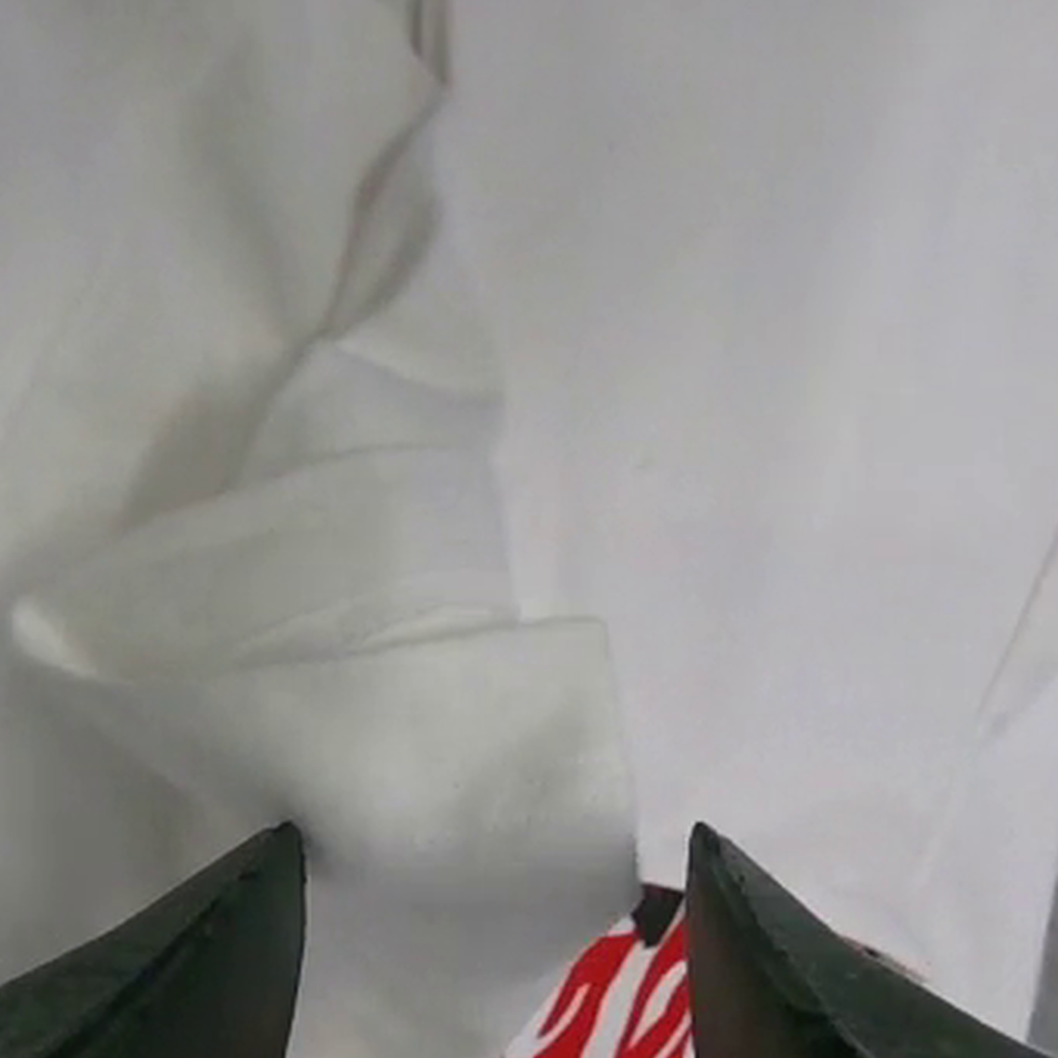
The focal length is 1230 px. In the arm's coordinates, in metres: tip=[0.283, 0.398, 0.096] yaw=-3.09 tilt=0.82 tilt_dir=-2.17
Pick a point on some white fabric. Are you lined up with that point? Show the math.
White fabric: pixel (851, 255)
Going straight down, the gripper lands at: (455, 837)
Gap right in the picture ≈ 0.139 m
Gap up in the picture ≈ 0.083 m
Picture right, in the arm's axes = (cos(yaw), sin(yaw)) = (cos(-3.09), sin(-3.09)) = (-0.999, -0.052)
Picture up, in the arm's axes = (-sin(yaw), cos(yaw)) = (0.052, -0.999)
Move = gap right · picture right + gap up · picture up = 0.139 · (-0.999, -0.052) + 0.083 · (0.052, -0.999) = (-0.135, -0.090) m
Goal = tip + move = (0.283, 0.398) + (-0.135, -0.090) = (0.148, 0.308) m
Distance to move = √((-0.135)² + (-0.090)²) = 0.162 m
Lined up (within 0.02 m)? 0.162 ≥ 0.02, so no
